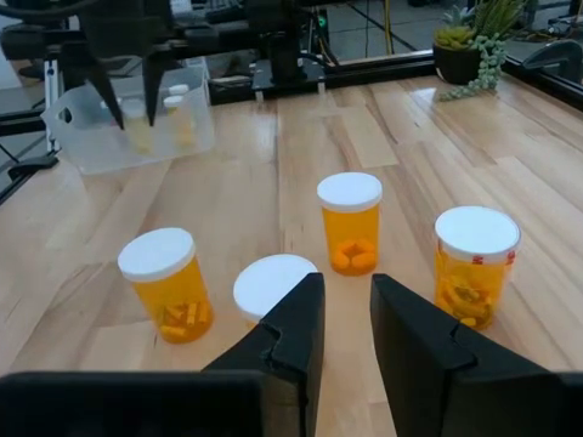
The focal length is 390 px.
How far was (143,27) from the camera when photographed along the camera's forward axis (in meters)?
0.336

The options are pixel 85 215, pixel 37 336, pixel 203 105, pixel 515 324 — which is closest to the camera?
pixel 515 324

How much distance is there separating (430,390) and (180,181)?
441 mm

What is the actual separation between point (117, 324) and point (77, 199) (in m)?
0.244

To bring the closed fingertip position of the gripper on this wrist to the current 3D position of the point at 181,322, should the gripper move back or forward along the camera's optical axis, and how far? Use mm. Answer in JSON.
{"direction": "forward", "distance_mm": 149}

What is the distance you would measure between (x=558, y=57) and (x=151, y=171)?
639mm

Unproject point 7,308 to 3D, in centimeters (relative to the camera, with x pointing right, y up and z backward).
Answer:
(-22.0, -7.1, -31.6)

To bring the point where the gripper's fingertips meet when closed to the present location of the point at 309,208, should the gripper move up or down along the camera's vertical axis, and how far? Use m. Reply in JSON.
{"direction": "up", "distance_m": 0.029}

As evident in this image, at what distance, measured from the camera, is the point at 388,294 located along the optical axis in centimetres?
9.1

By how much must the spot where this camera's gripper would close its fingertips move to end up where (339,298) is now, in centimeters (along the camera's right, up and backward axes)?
(1.9, -3.8, -17.5)

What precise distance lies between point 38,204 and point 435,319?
51.3 cm

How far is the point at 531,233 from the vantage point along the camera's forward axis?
0.309 m

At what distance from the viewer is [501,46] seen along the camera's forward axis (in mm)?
589

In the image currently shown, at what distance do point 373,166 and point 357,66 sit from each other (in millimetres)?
372

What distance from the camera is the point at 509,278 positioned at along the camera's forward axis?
271mm

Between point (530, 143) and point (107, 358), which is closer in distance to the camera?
point (107, 358)

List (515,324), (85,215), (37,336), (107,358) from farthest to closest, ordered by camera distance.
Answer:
(85,215), (37,336), (107,358), (515,324)

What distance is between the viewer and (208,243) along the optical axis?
361mm

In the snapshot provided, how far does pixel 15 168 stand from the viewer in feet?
1.825

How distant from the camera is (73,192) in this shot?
19.17 inches

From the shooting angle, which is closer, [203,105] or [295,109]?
[203,105]

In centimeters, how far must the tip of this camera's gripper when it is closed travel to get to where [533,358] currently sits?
17.6

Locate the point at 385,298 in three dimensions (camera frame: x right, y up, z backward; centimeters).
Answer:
(2.2, -1.9, -9.1)

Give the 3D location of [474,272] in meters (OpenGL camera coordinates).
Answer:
(0.101, -0.030, -0.211)

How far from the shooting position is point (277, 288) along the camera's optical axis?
0.197 m

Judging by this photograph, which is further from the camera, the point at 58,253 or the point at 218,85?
the point at 218,85

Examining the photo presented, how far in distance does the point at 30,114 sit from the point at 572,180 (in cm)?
82.4
